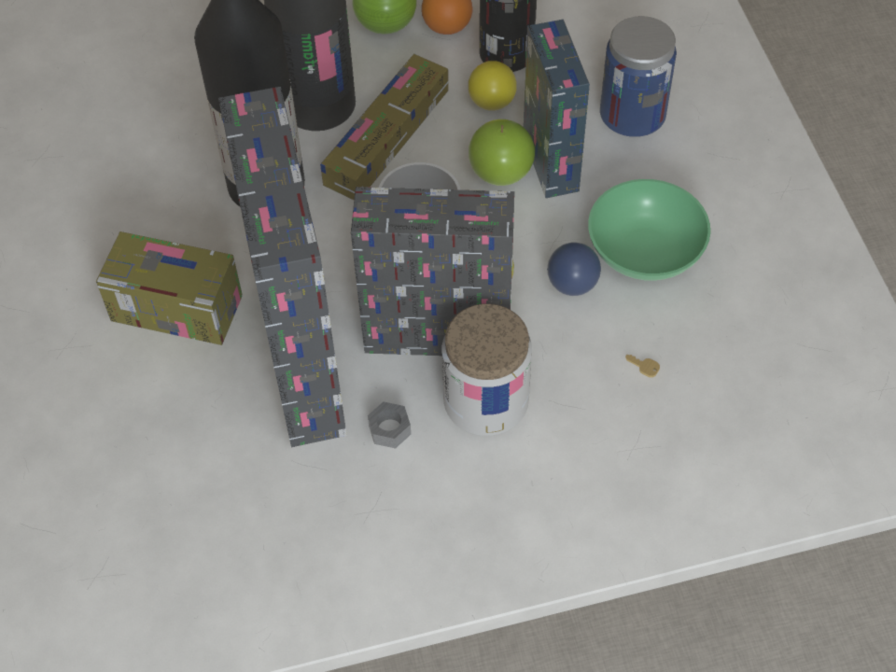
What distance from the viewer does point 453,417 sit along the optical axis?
4.776 ft

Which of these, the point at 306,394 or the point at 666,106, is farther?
the point at 666,106

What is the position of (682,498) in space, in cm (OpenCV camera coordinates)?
(22.9, 15.9, 141.9)

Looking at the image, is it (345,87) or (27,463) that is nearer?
(27,463)

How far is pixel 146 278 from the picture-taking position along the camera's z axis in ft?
4.858

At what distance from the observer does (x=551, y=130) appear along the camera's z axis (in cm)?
152.9

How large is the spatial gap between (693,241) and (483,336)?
0.314m

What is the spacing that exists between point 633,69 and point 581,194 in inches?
5.86

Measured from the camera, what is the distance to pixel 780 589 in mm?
2350

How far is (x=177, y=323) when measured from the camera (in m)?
1.509

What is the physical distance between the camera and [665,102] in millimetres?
1642

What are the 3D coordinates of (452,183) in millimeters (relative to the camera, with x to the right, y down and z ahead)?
(4, -159, 1517)

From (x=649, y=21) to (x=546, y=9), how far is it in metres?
0.218

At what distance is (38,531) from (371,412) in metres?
0.343

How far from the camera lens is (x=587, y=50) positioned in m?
1.749

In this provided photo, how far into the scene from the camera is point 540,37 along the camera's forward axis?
1.520 m

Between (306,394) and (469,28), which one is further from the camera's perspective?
(469,28)

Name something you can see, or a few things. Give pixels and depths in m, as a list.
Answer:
- bowl [649,229]: 1.595 m
- box [555,106]: 1.501 m
